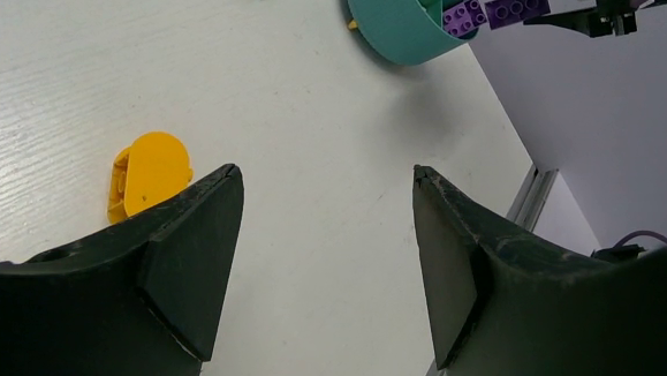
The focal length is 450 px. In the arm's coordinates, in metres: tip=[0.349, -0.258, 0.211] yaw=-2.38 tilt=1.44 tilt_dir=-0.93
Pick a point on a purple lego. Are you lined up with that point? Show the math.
Purple lego: at (529, 4)
Spot straight below the gripper: (120, 264)
Error right in the picture ≈ 0.292 m
Error up in the picture ≈ 0.284 m
Picture right, in the arm's axes = (cos(yaw), sin(yaw)) = (cos(-2.38), sin(-2.38)) = (-0.724, -0.690)
Picture up, in the arm's axes = (-sin(yaw), cos(yaw)) = (0.690, -0.724)
Move = error right × picture right + error up × picture up = 0.292 × (-0.724, -0.690) + 0.284 × (0.690, -0.724) = (-0.015, -0.407) m
Goal = tip + move = (0.349, -0.258) + (-0.015, -0.407) = (0.334, -0.665) m
Length of the move = √((-0.015)² + (-0.407)²) = 0.407 m
Lined up (within 0.02 m)? 0.407 ≥ 0.02, so no
